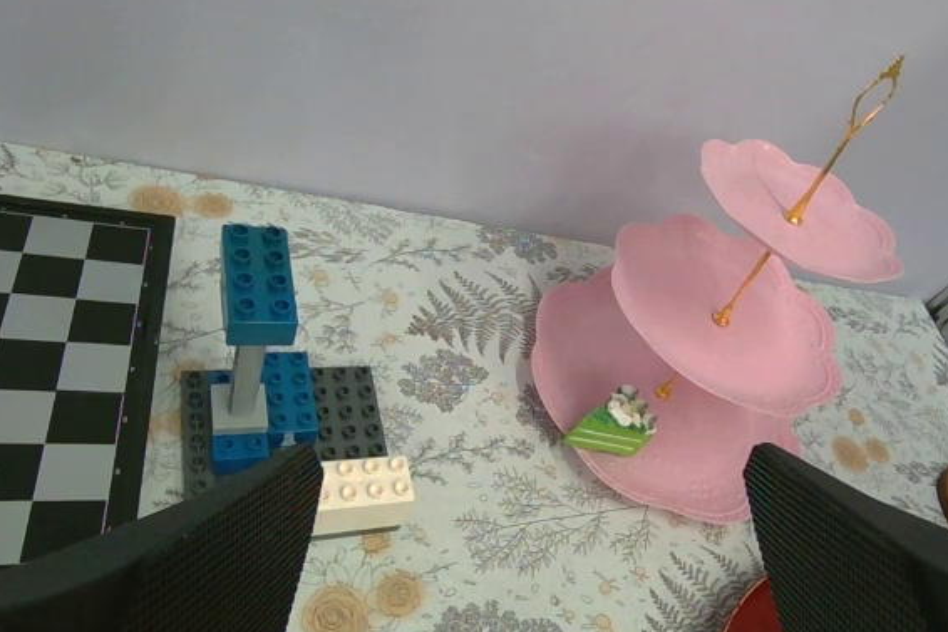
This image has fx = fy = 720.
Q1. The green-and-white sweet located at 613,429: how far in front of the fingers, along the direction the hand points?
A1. Roughly 230 millimeters

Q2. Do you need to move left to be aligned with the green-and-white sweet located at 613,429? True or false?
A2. False

